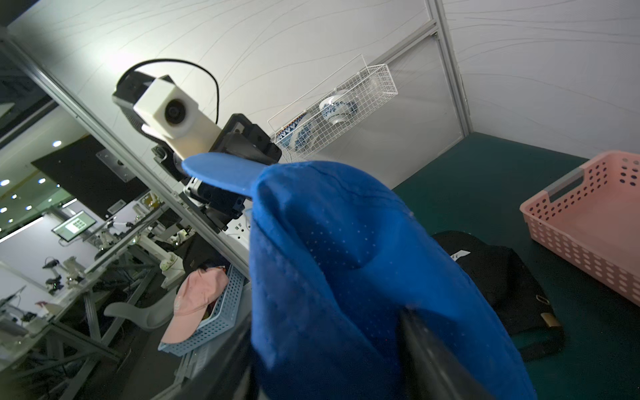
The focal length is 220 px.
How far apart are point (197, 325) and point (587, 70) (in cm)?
121.5

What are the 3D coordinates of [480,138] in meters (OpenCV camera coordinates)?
(0.571, -0.194, 0.842)

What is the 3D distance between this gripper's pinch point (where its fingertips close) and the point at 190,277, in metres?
0.931

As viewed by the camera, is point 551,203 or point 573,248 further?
point 551,203

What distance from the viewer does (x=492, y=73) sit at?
0.655 meters

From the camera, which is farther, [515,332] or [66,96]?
[66,96]

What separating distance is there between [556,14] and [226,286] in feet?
3.845

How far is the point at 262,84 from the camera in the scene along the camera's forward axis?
2.218 ft

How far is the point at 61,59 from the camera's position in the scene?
564 mm

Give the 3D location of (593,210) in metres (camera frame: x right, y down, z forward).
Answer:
(0.535, 0.031, 0.452)

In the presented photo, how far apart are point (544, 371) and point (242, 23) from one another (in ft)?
3.048

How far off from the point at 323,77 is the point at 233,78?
0.877 ft

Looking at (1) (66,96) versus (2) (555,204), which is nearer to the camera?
(2) (555,204)

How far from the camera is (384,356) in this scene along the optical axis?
3.00 inches

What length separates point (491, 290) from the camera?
15.67 inches

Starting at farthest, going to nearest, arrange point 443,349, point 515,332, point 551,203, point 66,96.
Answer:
point 66,96 → point 551,203 → point 515,332 → point 443,349

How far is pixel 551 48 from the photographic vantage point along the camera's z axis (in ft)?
1.639

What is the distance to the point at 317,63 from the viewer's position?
2.249 ft

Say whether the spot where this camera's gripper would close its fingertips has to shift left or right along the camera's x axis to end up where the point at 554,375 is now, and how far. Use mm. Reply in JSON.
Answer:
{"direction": "right", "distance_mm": 336}

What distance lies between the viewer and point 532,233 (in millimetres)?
475

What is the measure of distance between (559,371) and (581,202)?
0.303 metres

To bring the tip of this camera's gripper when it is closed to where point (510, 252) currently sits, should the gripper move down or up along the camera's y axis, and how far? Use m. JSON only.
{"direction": "down", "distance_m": 0.053}

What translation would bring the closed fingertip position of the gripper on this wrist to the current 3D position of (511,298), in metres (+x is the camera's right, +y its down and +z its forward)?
(0.320, 0.120, 0.298)

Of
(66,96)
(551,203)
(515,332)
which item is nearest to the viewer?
(515,332)

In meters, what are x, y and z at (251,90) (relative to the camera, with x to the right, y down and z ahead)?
(-0.229, -0.291, 0.675)

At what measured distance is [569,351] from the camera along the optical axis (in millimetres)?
343

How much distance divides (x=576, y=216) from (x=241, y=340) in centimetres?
65.8
